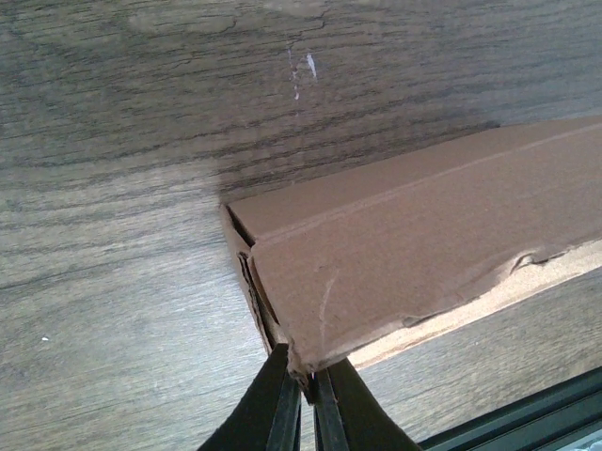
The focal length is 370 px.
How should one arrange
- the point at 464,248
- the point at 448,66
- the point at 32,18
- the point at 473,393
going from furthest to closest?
the point at 473,393 → the point at 448,66 → the point at 32,18 → the point at 464,248

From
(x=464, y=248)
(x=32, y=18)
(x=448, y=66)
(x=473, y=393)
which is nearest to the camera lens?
(x=464, y=248)

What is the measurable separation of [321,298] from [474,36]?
0.662 ft

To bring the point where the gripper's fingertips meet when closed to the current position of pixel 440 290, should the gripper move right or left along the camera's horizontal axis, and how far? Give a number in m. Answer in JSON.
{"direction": "right", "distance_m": 0.031}

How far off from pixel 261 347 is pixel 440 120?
0.554 feet

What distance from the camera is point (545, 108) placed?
23.6cm

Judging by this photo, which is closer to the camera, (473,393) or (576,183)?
(576,183)

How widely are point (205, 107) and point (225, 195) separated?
0.145 feet

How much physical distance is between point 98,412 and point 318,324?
0.176 m

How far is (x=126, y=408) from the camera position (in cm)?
19.8

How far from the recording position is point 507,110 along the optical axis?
228mm

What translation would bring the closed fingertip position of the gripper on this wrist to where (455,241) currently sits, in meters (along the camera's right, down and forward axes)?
(0.040, -0.031, 0.003)

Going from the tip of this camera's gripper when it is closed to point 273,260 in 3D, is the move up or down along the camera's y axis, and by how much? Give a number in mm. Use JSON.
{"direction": "up", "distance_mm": 26}

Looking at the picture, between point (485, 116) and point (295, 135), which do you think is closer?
point (295, 135)

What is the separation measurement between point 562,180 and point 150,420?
22.5 cm

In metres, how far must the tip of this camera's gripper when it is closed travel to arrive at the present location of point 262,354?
0.128

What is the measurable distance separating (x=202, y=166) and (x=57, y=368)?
125mm

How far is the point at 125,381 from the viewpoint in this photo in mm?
195

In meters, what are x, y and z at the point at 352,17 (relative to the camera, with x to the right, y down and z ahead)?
(0.025, -0.110, 0.189)

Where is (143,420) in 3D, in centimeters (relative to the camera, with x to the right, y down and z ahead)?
(-8.9, 10.6, 20.2)

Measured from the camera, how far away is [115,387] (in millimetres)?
193

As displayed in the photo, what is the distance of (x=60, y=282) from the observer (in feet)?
0.576

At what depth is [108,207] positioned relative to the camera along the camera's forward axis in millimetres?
175

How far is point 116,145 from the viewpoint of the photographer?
0.171m

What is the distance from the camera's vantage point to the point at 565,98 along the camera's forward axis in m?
0.239

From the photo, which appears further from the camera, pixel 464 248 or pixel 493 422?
pixel 493 422

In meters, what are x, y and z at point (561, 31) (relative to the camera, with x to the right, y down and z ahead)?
(0.160, -0.123, 0.227)
